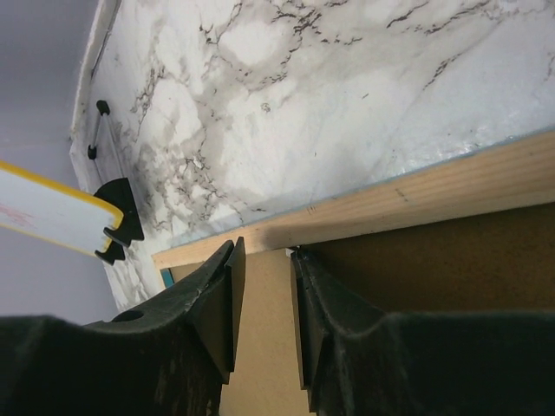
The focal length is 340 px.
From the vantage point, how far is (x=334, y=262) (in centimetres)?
14.2

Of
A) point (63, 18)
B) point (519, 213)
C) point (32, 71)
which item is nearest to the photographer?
point (519, 213)

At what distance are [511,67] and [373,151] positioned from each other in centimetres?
4.8

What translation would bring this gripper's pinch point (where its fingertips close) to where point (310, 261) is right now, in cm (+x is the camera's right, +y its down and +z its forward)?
(1.6, -0.2, -3.0)

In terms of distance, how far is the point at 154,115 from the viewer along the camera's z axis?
0.909 feet

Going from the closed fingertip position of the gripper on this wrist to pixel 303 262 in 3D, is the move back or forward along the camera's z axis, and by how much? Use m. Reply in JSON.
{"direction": "back", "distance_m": 0.027}

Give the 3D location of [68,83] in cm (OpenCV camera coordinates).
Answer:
(-30.4, -18.3, 48.4)

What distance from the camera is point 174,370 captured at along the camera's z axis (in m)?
0.064

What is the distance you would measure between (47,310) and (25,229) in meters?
0.285

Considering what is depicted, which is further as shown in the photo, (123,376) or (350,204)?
(350,204)

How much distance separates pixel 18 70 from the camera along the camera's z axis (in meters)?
0.420

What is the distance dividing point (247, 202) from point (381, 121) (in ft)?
0.332

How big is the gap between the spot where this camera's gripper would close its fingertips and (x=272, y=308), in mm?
55

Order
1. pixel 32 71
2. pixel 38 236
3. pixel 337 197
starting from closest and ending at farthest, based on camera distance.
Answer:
1. pixel 337 197
2. pixel 32 71
3. pixel 38 236

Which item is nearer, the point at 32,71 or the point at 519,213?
the point at 519,213

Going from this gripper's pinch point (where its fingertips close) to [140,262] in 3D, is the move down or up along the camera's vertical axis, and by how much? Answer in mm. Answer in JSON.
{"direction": "down", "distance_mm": 49}

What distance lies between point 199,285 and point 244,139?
0.107m

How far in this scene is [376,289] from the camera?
128 millimetres

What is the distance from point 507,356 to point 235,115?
0.173 metres

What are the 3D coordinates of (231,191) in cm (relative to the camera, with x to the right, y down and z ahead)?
(-3.0, -1.2, 20.9)

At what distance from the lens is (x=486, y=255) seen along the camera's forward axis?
95 mm

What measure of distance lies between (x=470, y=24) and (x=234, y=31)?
11.4 cm

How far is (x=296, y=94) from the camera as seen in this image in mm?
145

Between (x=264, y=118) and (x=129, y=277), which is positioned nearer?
(x=264, y=118)

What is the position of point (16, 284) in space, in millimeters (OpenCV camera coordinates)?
(-526, 148, 671)

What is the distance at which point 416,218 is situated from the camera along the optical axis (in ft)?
0.346

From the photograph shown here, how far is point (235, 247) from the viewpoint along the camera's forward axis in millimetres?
149
